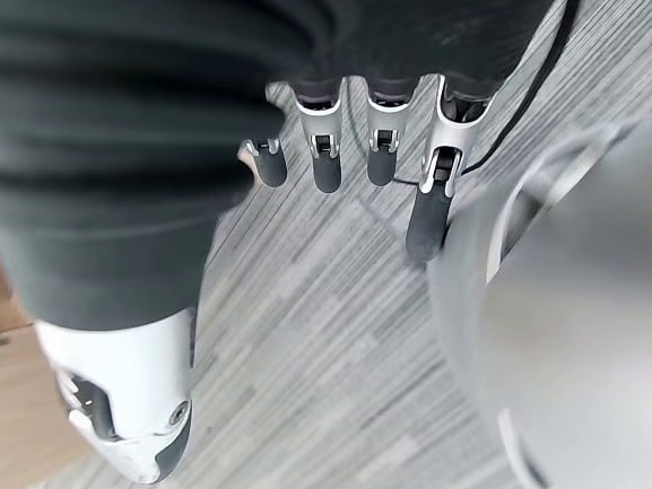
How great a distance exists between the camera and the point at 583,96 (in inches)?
20.72

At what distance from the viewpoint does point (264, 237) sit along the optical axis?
73.0 cm

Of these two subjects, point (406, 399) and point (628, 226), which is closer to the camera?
point (628, 226)

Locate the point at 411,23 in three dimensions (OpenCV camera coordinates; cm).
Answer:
(1.7, -4.4, 7.4)

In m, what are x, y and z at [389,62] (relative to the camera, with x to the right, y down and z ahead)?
(0.014, -0.041, 0.084)

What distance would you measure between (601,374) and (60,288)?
13.7 centimetres

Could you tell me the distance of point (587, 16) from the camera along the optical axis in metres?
0.509

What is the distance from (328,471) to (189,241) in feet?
2.876

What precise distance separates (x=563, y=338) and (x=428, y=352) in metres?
0.579

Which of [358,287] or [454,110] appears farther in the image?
[358,287]

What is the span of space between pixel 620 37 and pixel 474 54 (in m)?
0.591

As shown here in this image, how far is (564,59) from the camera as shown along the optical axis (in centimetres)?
52.6

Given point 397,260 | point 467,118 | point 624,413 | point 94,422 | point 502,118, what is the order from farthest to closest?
point 397,260
point 502,118
point 467,118
point 624,413
point 94,422

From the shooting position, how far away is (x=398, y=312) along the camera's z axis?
663 mm

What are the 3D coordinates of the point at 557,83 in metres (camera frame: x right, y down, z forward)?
(0.325, -0.227, 0.533)

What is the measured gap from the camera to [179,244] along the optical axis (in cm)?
6.4

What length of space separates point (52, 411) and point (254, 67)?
127.8cm

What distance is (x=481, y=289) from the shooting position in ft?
0.479

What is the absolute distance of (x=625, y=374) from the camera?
102mm

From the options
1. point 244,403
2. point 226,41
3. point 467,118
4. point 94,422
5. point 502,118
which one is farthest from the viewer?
point 244,403

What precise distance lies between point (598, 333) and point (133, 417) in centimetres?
13.0

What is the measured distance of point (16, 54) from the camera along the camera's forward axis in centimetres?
4.3

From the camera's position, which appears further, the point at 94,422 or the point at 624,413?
the point at 624,413
